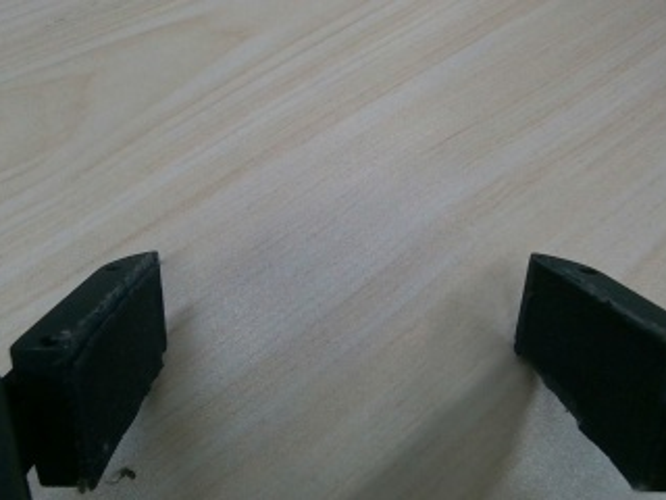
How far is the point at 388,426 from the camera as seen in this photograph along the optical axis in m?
0.098

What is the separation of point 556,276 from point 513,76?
92 mm

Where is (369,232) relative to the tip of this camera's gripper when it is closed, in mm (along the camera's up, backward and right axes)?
(11, -7, 7)

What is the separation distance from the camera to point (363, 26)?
6.24 inches

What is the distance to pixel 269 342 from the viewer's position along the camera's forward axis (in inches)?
4.11

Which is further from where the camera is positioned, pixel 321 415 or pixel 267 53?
pixel 267 53

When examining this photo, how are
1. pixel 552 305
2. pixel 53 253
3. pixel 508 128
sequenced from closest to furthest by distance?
1. pixel 552 305
2. pixel 53 253
3. pixel 508 128

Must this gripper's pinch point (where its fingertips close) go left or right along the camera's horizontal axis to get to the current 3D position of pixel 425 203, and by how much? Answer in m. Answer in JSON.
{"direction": "right", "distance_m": 0.023}

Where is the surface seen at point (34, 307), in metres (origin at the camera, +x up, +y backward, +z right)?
(-0.014, -0.105, -0.073)

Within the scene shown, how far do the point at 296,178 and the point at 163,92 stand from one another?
0.178 ft

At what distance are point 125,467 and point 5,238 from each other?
0.226 ft

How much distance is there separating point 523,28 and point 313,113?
84 millimetres

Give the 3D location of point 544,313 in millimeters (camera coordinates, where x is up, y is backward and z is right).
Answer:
(-12, -87, 39)

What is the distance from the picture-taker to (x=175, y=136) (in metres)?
0.131

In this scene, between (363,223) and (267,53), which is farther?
(267,53)

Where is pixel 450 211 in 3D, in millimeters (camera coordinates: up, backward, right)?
(10, -124, 31)

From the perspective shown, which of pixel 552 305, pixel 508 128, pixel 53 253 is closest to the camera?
pixel 552 305

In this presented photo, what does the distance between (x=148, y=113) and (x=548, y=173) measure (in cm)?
12.0

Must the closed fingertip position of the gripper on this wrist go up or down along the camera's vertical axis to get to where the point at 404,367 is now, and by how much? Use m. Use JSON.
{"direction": "down", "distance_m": 0.020}

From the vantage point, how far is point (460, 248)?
11.9cm

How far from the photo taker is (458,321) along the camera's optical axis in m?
0.110

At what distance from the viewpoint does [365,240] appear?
0.119 meters

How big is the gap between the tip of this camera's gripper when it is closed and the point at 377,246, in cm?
1.3

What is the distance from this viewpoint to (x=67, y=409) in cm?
5.8

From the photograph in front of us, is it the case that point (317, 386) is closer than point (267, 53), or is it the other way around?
point (317, 386)

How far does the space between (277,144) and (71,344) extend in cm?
8.8

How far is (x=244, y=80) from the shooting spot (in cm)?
14.4
